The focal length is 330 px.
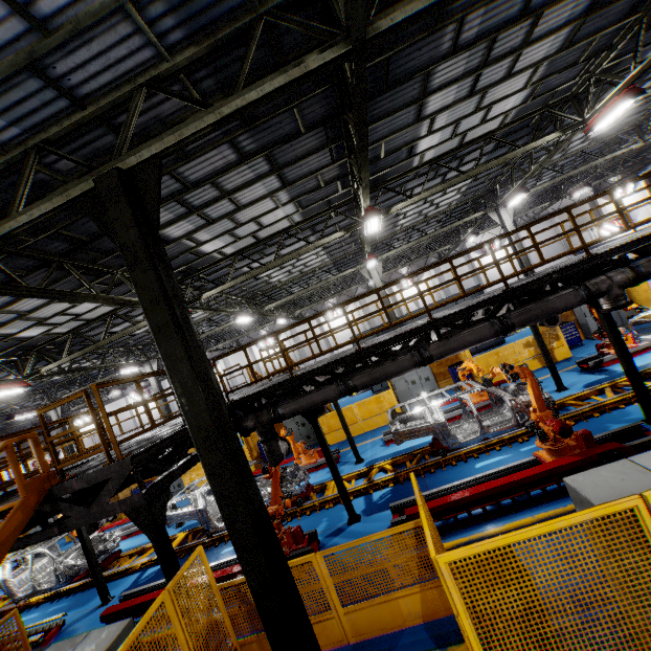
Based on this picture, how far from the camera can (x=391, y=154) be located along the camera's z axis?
9.92 metres

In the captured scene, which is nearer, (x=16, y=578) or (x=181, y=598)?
(x=181, y=598)

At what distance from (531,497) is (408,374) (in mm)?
10243

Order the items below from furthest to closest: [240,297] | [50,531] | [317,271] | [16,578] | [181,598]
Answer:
[317,271] > [240,297] > [16,578] > [50,531] > [181,598]

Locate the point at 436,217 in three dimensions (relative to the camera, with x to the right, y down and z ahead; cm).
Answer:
(653, -636, 1976)

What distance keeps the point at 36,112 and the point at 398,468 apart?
11.9 m

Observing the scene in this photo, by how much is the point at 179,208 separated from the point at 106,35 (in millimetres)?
4386

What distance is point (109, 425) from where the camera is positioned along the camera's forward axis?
5.50m

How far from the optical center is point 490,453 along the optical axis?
378 inches

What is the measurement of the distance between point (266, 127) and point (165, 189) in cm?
263

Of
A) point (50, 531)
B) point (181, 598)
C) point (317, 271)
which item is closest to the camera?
point (181, 598)

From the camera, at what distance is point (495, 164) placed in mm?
11239

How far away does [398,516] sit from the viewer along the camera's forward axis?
798cm

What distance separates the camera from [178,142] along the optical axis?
4628mm

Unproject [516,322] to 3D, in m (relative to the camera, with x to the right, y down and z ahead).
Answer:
(4.47, -0.06, 7.88)

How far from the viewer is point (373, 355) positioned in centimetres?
889

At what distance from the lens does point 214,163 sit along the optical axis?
723 centimetres

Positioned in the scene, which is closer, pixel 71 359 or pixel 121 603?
pixel 121 603

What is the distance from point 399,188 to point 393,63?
676cm

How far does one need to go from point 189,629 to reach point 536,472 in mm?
6795

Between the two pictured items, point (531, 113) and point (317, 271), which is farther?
point (317, 271)

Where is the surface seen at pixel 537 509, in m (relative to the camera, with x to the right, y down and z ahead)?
(4.25, 3.69, 6.73)

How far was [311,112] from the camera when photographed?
22.7 ft
